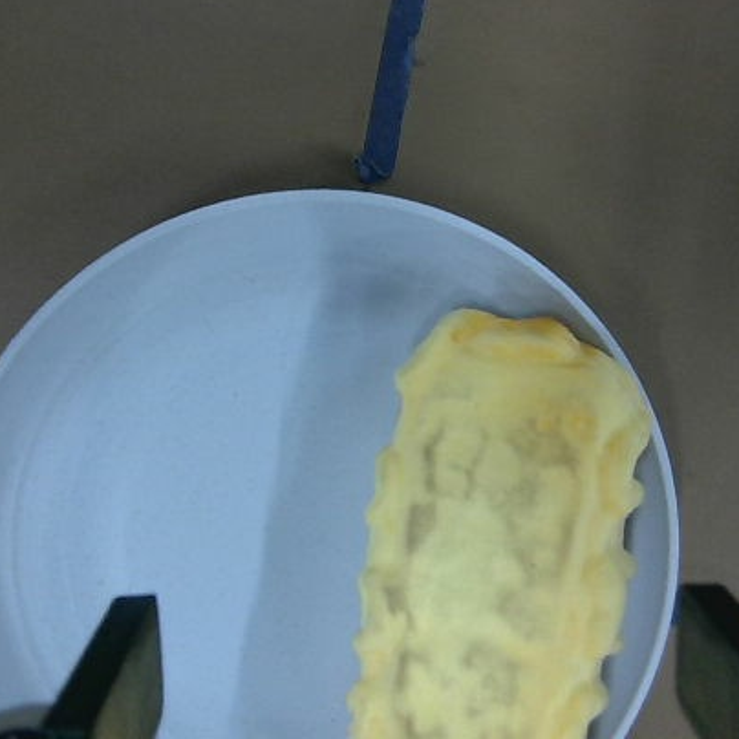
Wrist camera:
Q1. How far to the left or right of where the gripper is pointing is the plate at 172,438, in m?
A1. left 0.064 metres

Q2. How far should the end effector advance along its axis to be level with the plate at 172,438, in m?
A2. 0.089 metres

